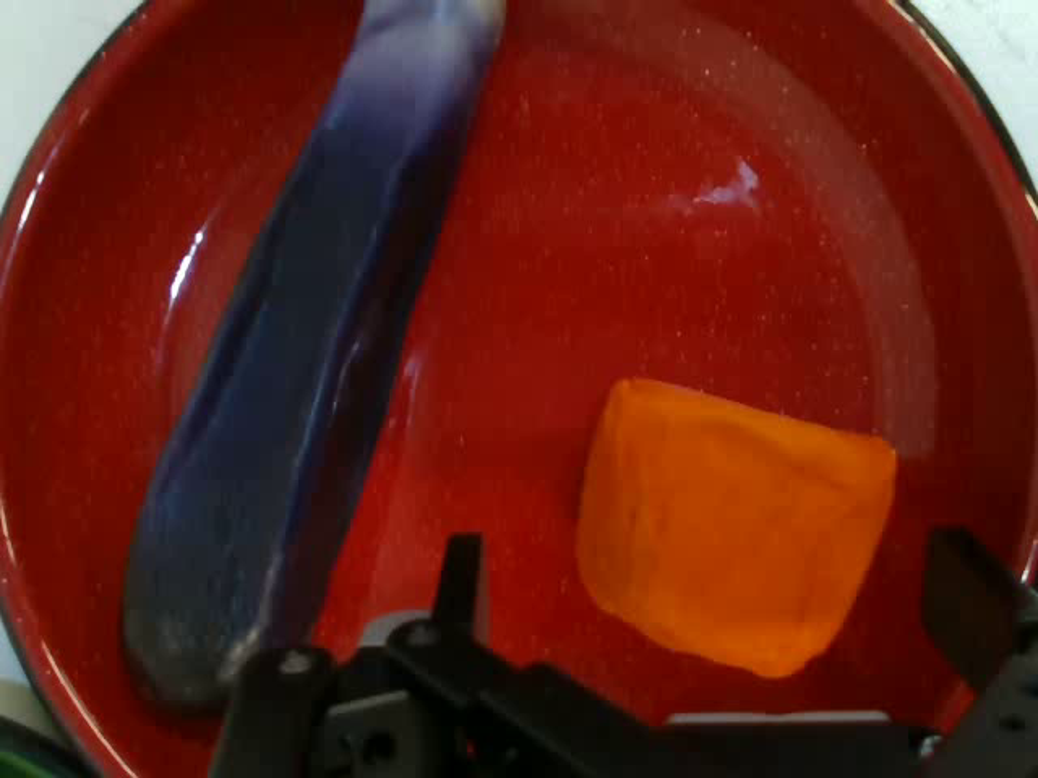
Not the length, the width: how wide is the orange block?
Options: 1.1 in | 0.6 in | 4.8 in | 2.3 in
Answer:
2.3 in
Depth reading at the orange block?
Options: 15.6 in | 7.1 in
Answer:
7.1 in
What's the distance from my viewpoint to the red plate?
Options: 2.3 in | 4.8 in | 9.8 in
Answer:
9.8 in
Estimate the true distance between the long purple eggplant at (310, 407) and the red plate at (649, 213).
Options: 3.9 in | 8.2 in
Answer:
3.9 in
